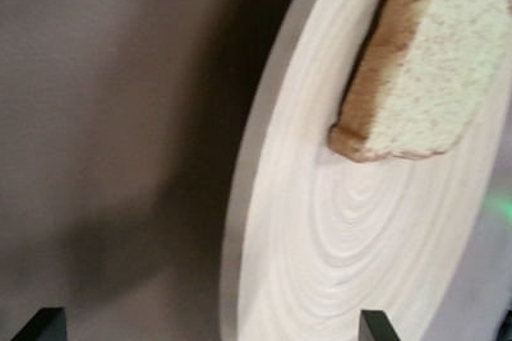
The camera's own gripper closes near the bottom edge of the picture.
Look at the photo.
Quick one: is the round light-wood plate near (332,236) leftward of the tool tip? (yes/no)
no
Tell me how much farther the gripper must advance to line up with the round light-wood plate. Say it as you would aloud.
eleven centimetres
